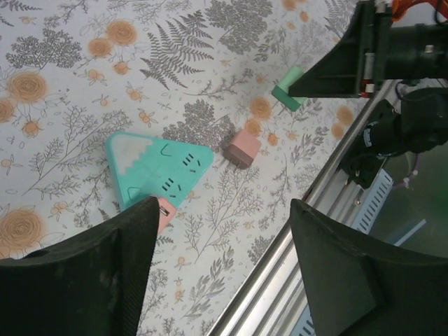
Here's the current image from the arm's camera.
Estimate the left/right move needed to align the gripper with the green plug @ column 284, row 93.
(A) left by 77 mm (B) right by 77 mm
(B) right by 77 mm
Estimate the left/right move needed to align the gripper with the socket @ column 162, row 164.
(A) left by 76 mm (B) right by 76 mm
(A) left by 76 mm
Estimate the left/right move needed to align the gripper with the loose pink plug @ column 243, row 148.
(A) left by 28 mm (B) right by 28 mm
(B) right by 28 mm
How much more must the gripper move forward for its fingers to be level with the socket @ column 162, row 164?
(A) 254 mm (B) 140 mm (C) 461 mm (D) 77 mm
(B) 140 mm
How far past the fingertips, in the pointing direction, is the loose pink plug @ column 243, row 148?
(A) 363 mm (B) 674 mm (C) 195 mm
(C) 195 mm
